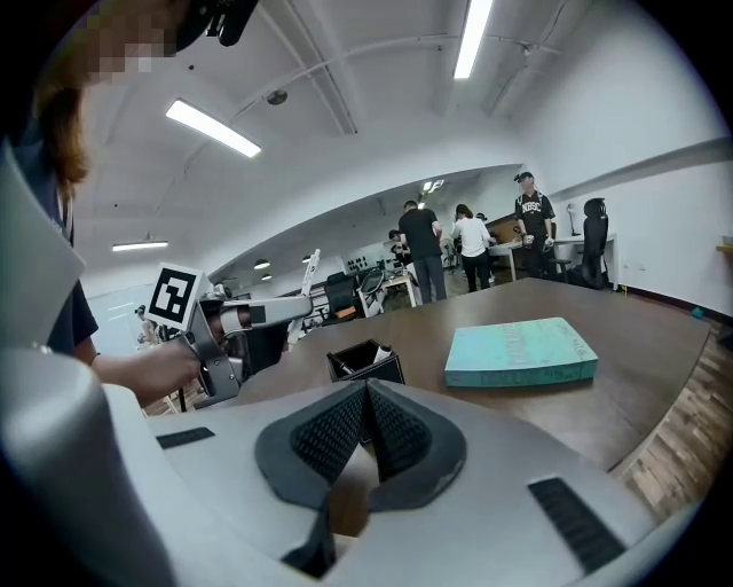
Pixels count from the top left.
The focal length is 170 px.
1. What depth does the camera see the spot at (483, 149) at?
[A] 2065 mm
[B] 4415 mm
A
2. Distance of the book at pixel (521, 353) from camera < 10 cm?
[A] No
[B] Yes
A
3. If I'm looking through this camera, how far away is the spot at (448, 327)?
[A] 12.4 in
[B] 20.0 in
B
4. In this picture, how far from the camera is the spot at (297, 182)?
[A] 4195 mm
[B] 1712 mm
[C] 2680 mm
C
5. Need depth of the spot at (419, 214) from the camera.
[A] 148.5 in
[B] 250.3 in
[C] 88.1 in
C
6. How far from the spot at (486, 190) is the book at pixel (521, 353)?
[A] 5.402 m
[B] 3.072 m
A
